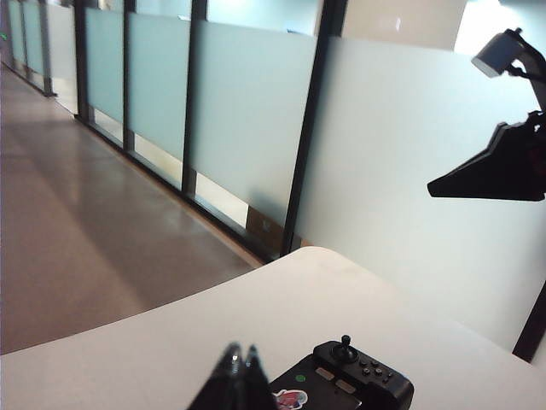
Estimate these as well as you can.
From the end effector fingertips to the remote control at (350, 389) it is 13.1 in.
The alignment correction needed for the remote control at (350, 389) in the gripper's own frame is 3.0 in to the right and 10.5 in down.
